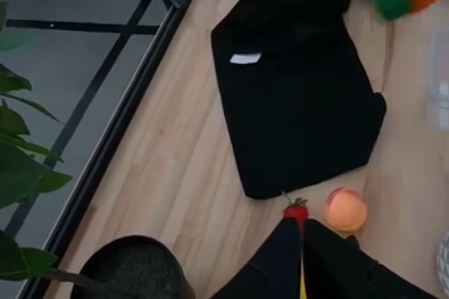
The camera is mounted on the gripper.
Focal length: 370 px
Q: How far to the side of the end effector does the orange ball lie? Give it in metres. Digits only. Count right as positive.
A: 0.078
Q: How far to the side of the end effector does the plant pot at (133,264) lie? Give it in metres. Digits only. Use signs: + is right.
A: -0.157
Q: In the wrist-mounted camera's picture, how far above or below the tool's aim does the plant pot at (133,264) appear? Give it in metres. Digits only. Positive means down.
A: 0.171
Q: Tool tip moves 0.2 meters along its heading. Still short of the plant pot at (133,264) afterwards? Answer yes or no.
A: yes
Q: What's the forward offset of the orange ball from the fingertips along the tool axis? Give it in metres. Digits only.
A: 0.291
